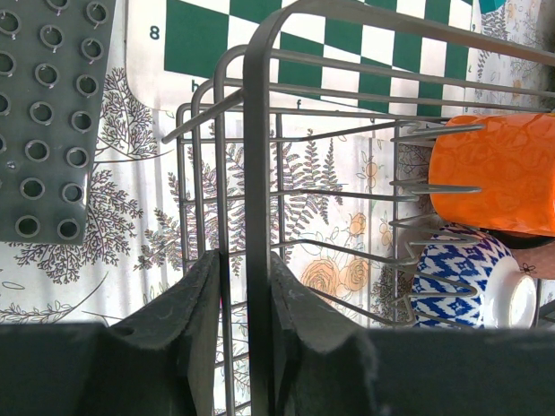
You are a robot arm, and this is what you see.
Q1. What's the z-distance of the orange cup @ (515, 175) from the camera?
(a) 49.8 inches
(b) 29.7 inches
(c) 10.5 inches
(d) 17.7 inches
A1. (c)

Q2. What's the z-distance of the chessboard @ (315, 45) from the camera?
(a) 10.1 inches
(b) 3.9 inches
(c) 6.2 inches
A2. (a)

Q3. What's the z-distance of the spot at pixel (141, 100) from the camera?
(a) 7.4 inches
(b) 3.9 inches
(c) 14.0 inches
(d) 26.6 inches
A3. (a)

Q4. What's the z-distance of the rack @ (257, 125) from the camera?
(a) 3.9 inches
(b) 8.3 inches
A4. (a)

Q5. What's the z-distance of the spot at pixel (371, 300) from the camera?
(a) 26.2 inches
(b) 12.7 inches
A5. (b)

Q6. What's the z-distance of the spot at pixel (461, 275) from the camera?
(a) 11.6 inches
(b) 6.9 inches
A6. (a)

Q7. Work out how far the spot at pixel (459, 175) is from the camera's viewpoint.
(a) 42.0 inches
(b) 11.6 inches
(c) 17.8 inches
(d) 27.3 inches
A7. (b)

